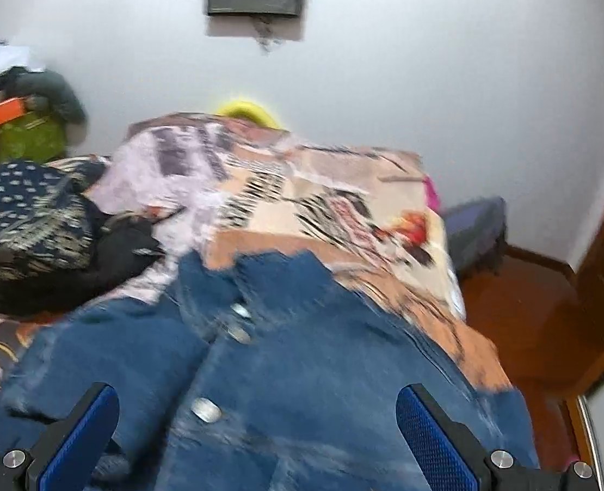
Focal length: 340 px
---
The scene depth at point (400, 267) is 569 millimetres.
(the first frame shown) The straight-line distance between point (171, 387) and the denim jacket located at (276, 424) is 91 millimetres.
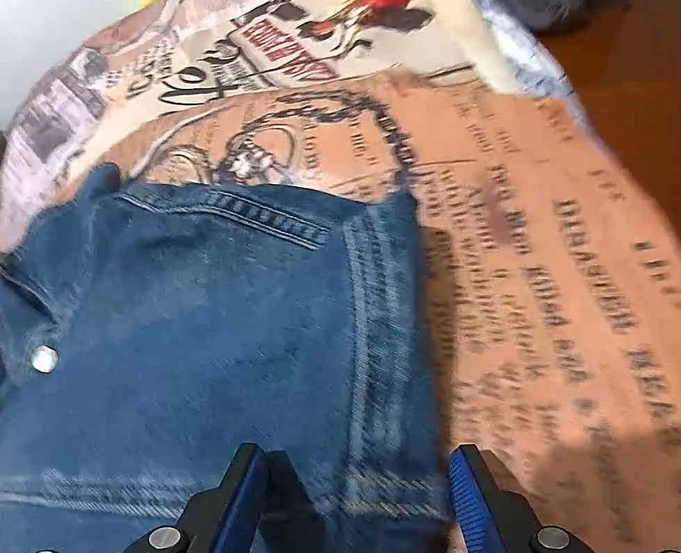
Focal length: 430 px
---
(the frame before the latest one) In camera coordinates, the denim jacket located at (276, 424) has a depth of 208 millimetres.
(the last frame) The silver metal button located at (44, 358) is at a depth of 228 millimetres.
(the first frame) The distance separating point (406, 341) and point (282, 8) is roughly 1346 millimetres.
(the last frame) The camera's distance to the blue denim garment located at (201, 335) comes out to 158 millimetres.
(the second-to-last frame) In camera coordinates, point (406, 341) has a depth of 314 millimetres.
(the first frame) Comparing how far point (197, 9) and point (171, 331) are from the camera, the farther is point (197, 9).
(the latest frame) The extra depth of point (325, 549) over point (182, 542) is 29 millimetres.
